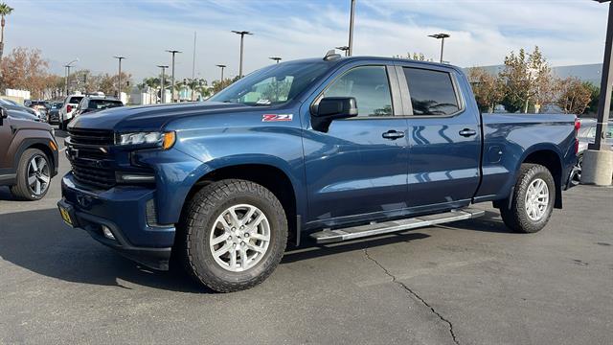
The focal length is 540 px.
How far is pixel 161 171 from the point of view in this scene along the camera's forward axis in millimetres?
3969

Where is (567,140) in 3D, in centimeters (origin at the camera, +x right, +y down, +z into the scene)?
(337, -41, 702)

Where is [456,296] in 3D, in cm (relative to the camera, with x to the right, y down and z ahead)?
(124, 102, 448)

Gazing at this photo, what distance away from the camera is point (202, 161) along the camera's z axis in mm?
4090

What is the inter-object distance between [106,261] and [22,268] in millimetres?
713

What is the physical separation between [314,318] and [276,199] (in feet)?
3.49

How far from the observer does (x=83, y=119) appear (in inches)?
180

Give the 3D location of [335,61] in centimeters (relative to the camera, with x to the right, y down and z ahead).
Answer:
(28, -104, 513)

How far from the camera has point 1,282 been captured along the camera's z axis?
14.9 feet

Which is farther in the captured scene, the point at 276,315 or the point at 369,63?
the point at 369,63

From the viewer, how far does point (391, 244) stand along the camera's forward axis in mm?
6090

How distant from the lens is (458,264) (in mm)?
5453

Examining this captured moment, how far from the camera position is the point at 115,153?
4.11 metres

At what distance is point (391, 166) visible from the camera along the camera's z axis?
5.17 m

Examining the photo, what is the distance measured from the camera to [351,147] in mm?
4871

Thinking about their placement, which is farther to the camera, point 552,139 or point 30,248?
point 552,139

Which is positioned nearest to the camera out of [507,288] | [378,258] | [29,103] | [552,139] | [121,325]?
[121,325]

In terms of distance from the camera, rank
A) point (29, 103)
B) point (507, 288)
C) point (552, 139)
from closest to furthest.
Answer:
point (507, 288)
point (552, 139)
point (29, 103)

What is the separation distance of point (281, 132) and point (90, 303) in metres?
1.98

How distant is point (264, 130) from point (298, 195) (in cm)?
63

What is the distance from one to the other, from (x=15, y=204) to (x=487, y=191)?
6.44 metres

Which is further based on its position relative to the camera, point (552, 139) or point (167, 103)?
point (552, 139)

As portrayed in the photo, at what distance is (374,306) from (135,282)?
6.62 feet
